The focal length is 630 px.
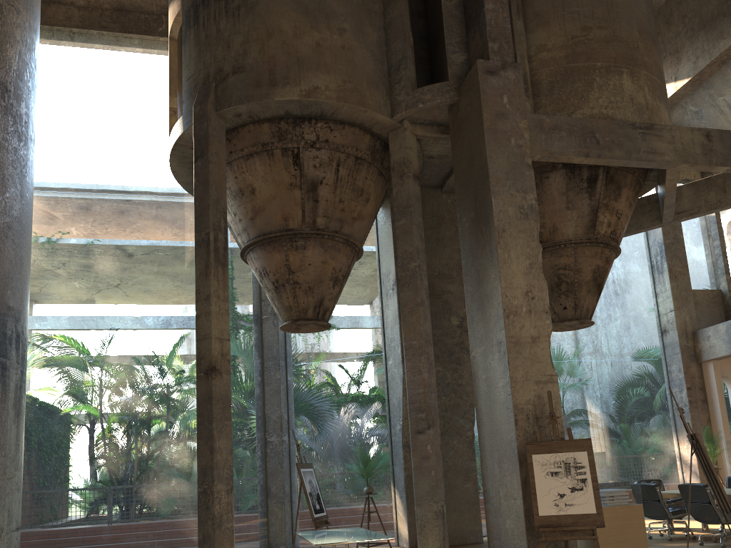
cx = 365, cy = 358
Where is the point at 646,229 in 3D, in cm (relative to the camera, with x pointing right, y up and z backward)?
(552, 254, -1232)

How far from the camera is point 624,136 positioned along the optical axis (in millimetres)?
9509

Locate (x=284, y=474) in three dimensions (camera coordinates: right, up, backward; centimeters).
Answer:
(-154, -221, -1193)

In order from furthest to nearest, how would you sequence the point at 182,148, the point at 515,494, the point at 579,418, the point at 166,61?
the point at 579,418 → the point at 166,61 → the point at 182,148 → the point at 515,494

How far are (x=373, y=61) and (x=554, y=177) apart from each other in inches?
135

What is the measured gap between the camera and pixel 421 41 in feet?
39.9

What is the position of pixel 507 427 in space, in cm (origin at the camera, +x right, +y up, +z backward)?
(169, -82, -742)

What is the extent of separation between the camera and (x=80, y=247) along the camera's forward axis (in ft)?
145

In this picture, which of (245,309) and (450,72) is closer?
(450,72)

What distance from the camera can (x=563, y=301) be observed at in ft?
35.3

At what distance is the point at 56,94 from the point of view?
25.2 m

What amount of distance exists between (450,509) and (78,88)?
23971mm

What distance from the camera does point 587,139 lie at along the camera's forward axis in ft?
30.7

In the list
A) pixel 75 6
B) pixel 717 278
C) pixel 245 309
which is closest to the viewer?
pixel 75 6

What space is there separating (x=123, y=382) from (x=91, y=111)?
18.4m

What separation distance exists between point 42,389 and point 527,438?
130ft

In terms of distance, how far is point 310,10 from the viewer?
8.77 metres

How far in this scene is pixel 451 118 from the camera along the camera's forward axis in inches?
354

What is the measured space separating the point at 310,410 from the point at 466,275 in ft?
114

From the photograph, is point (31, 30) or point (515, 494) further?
point (31, 30)

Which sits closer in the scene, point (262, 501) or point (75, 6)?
point (75, 6)

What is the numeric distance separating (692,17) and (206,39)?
35.6 ft

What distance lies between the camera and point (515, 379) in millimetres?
7356
